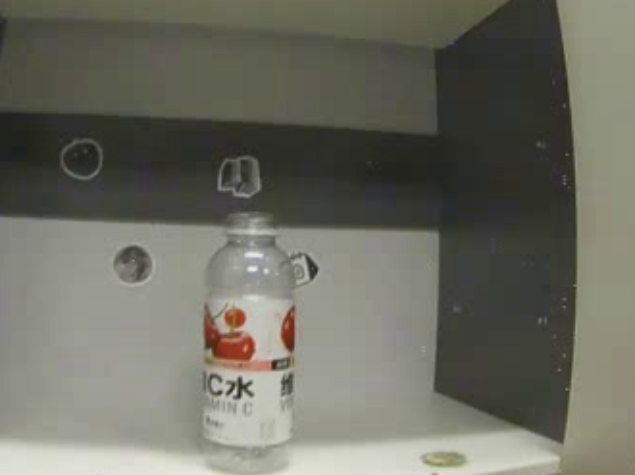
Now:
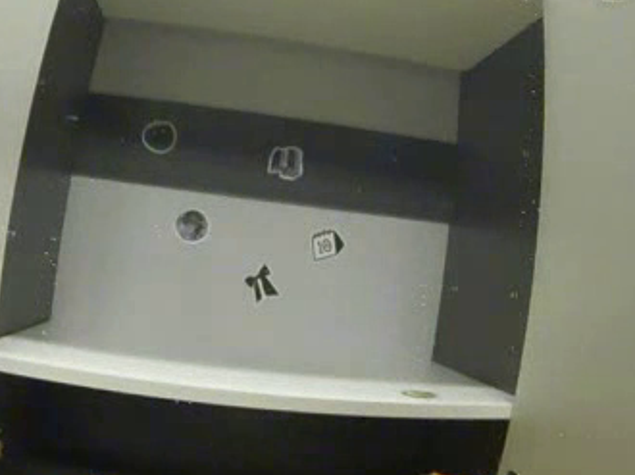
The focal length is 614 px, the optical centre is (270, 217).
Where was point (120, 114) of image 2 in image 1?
[32, 135]
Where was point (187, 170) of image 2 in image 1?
[120, 196]
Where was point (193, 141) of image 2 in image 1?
[124, 160]
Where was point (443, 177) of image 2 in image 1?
[428, 176]
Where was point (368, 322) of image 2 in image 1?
[359, 361]
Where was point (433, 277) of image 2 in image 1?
[428, 298]
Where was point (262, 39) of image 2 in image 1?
[196, 28]
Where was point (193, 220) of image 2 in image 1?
[133, 257]
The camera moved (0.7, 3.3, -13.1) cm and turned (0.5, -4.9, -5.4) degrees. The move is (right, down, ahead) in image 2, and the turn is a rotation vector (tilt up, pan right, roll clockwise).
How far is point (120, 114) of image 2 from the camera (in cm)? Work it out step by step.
In image 1: (32, 135)
Lens distortion: too large to triangulate
Estimated depth ≈ 70.4 cm
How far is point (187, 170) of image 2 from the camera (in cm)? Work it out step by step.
In image 1: (120, 196)
Lens distortion: too large to triangulate
Estimated depth ≈ 71.0 cm
